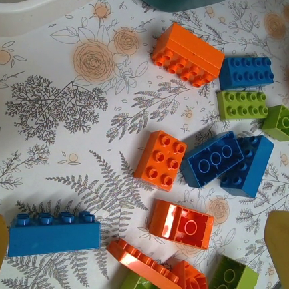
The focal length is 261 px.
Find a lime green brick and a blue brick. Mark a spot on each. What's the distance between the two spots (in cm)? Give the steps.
Lime green brick: pixel (242, 105), depth: about 29.5 cm
Blue brick: pixel (246, 73), depth: about 28.8 cm
Difference across the image: about 3.5 cm
Depth difference = 29.5 - 28.8 = 0.7 cm
Straight-line distance = sqrt(difference across the image^2 + depth difference^2) = sqrt(3.5^2 + 0.7^2) = 3.6 cm
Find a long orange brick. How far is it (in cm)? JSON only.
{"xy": [187, 55], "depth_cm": 24.7}
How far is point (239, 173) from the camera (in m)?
0.26
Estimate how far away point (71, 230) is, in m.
0.19
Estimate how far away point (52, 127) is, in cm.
22.3
